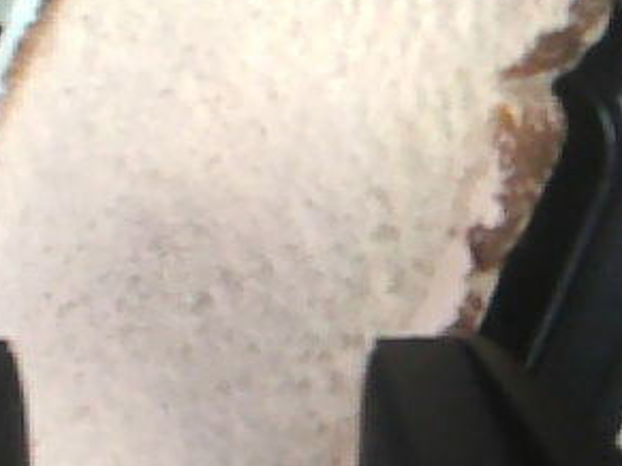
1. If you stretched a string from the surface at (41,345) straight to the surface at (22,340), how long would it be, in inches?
0.2 inches.
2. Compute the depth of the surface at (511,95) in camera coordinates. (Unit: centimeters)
14.9 centimeters.
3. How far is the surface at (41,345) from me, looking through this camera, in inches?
7.2 inches.
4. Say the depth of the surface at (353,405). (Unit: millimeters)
154 millimeters.
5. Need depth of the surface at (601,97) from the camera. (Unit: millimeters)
159 millimeters.
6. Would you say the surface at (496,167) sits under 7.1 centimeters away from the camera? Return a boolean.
False
